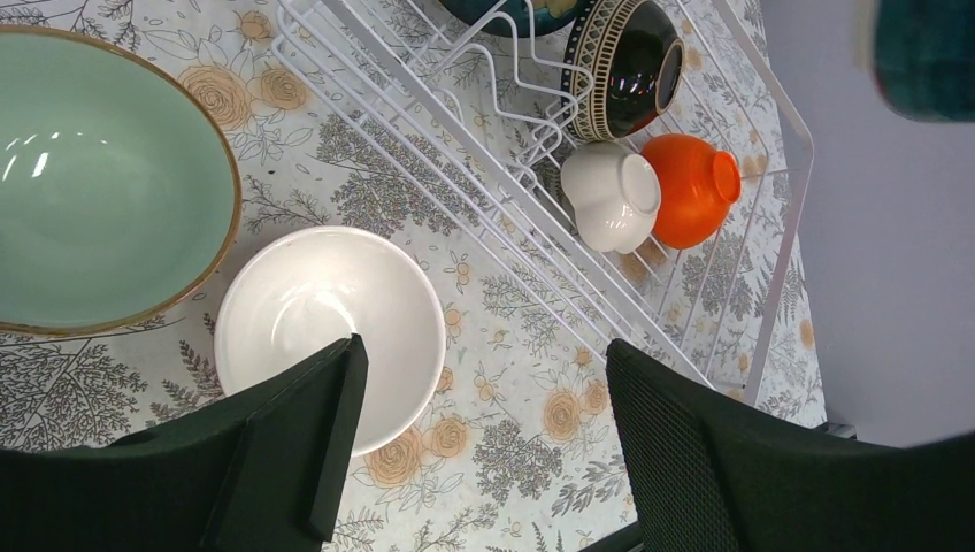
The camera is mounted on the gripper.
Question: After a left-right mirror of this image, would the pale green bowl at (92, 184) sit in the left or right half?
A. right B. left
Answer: A

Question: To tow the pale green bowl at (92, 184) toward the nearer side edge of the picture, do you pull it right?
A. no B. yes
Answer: A

